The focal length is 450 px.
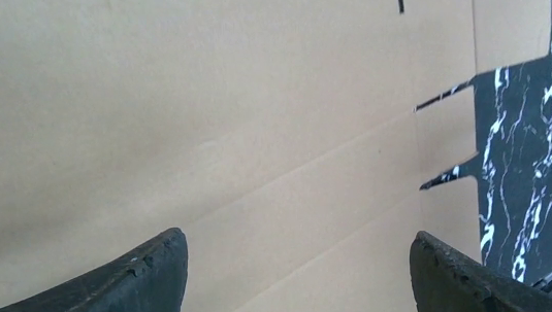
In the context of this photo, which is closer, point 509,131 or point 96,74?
point 96,74

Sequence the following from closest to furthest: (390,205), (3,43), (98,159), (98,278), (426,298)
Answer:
(98,278)
(426,298)
(3,43)
(98,159)
(390,205)

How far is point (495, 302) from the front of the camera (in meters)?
0.082

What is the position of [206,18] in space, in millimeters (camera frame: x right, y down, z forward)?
(-30, -60, 202)

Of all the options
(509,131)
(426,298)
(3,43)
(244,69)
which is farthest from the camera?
(509,131)

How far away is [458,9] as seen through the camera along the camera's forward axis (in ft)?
0.965

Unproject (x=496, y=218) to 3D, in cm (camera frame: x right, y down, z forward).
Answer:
(19.8, 5.6, 38.3)

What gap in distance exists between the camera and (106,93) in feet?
0.608

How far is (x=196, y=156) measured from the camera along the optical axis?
21.1 centimetres

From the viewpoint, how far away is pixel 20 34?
0.166 metres

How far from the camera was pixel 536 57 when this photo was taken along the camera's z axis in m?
0.362

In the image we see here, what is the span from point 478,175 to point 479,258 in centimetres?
7.9

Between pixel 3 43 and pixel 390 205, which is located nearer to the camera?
pixel 3 43

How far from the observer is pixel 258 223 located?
238 millimetres

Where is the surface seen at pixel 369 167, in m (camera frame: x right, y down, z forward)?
(0.059, 0.007, 0.277)

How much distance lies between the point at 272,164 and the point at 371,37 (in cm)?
9.4

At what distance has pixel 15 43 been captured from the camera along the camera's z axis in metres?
0.166

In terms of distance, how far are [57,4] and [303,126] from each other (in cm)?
12.5

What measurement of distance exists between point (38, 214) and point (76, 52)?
6.5 cm

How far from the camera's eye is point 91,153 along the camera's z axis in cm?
18.6

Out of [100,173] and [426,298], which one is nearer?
[426,298]

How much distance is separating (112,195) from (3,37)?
7.0cm

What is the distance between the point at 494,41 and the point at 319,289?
0.727 ft
